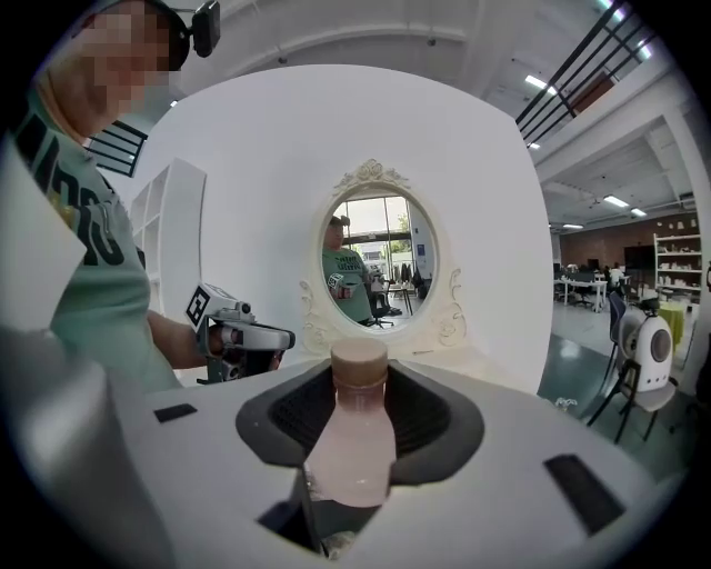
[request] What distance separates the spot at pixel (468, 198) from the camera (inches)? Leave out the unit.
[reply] 22.0
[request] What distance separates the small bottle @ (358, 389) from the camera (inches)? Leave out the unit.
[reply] 3.4
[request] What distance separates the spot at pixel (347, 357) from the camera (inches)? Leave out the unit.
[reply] 3.5
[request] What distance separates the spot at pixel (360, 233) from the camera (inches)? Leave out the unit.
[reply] 26.6
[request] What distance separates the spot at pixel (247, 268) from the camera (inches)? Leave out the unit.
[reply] 28.0
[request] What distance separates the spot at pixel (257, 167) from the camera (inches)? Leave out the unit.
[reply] 26.7
